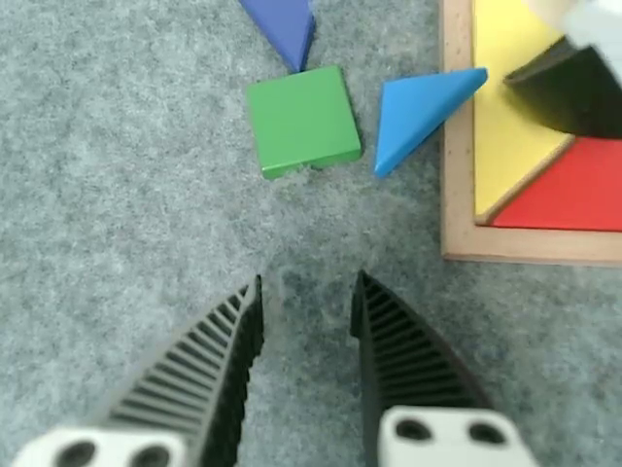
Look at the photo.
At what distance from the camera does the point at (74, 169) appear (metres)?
0.169 metres
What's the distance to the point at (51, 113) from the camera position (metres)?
0.174 metres
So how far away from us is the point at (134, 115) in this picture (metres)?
0.172 metres
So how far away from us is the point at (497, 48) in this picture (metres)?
0.155 metres
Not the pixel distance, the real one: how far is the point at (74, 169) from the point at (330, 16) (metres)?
0.116 metres
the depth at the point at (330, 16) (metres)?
0.172 metres
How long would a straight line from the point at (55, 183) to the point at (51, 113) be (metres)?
0.029 metres
